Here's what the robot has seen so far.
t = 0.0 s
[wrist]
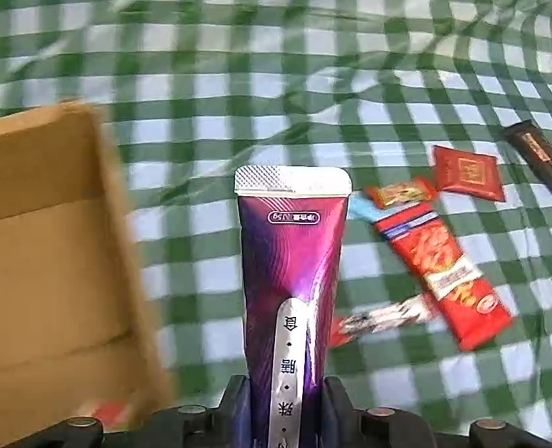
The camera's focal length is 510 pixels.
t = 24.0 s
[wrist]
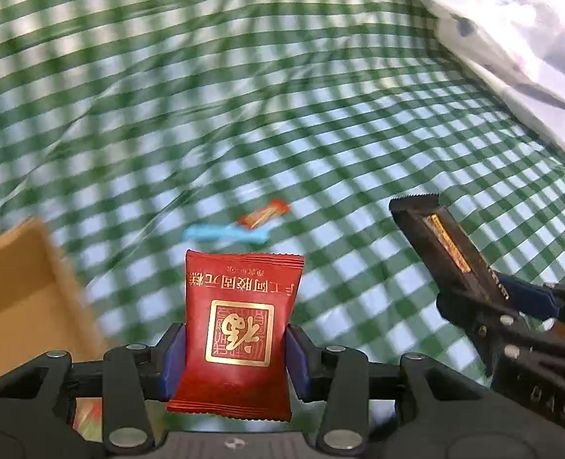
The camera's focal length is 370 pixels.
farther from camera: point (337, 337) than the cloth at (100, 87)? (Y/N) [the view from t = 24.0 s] N
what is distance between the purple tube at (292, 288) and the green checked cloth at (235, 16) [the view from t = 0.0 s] 433 mm
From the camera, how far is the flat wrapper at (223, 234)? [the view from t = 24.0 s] 477 mm
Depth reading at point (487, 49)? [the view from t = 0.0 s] 606 mm
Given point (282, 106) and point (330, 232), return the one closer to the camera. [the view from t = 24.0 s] point (330, 232)
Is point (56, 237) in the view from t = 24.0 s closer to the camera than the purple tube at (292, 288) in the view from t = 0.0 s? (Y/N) N
